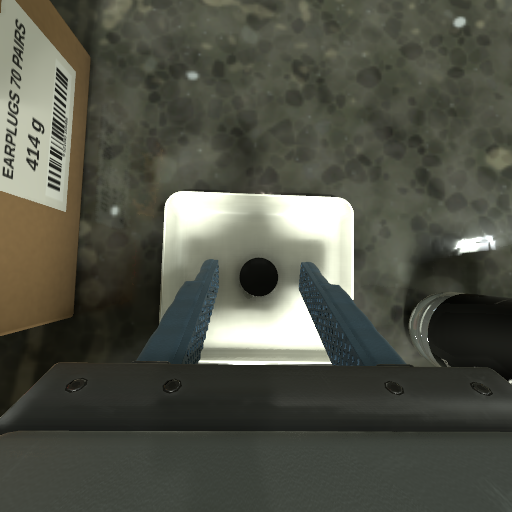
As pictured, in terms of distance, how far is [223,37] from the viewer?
248mm

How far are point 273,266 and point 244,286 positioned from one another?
29mm

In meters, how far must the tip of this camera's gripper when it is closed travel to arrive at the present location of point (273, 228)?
0.05

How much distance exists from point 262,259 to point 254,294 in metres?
0.03

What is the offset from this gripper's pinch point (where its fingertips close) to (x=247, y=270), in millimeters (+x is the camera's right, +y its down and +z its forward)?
(-10, -3, 6)

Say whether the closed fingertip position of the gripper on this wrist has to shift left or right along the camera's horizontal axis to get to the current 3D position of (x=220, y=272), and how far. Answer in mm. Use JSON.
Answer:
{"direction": "left", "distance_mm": 35}

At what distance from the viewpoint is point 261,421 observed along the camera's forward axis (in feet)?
0.19

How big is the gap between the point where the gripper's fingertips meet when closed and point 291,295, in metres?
0.04

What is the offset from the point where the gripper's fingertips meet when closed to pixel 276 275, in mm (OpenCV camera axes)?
(14, 1, 7)

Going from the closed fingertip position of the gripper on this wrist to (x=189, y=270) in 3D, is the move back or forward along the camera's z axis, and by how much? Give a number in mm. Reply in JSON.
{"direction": "forward", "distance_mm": 24}

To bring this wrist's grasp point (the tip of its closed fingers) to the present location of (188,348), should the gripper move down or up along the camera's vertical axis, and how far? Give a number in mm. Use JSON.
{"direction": "down", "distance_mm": 21}

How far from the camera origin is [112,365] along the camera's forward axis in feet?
0.24

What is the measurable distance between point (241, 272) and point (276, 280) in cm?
3.0

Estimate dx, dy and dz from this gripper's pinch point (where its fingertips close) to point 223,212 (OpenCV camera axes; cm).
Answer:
(-3.2, -5.5, 2.8)

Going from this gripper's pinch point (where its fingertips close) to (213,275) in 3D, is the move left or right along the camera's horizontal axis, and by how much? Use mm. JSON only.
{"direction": "left", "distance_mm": 31}

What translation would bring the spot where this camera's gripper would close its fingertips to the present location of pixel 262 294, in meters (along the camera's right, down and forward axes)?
(0.003, 0.017, 0.006)

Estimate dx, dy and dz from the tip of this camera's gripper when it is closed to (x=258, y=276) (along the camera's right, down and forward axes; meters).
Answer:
(-0.001, 0.002, 0.006)

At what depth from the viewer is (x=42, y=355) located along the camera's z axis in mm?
224

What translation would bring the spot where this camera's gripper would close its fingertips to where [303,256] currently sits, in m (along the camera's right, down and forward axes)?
(0.041, -0.015, 0.029)

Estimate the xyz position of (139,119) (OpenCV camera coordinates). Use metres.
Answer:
(-0.108, -0.127, 0.240)
